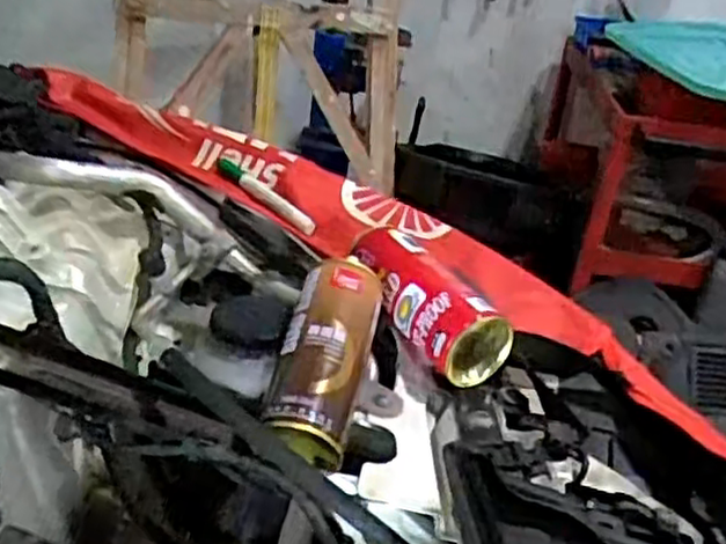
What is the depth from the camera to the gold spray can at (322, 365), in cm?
61.2
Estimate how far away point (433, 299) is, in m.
0.65
